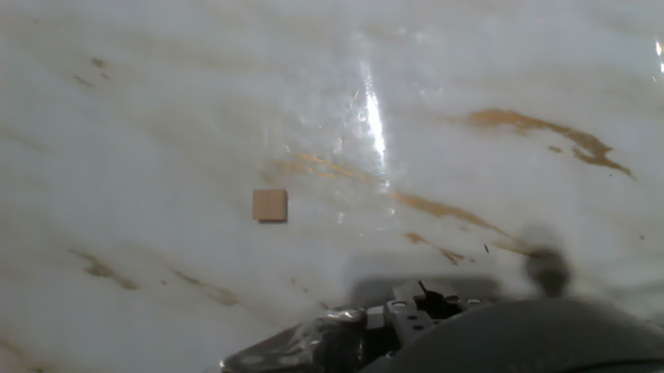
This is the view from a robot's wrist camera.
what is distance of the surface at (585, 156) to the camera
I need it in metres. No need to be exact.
The surface at (585, 156) sits about 0.31 metres away.

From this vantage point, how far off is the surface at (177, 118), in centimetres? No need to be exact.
Around 33 centimetres.

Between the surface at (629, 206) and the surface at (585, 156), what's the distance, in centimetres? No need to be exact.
approx 4 centimetres

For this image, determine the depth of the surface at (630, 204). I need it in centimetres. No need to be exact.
Around 31 centimetres.

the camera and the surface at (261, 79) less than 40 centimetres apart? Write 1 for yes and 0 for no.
1

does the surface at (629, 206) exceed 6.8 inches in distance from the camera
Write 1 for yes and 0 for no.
1

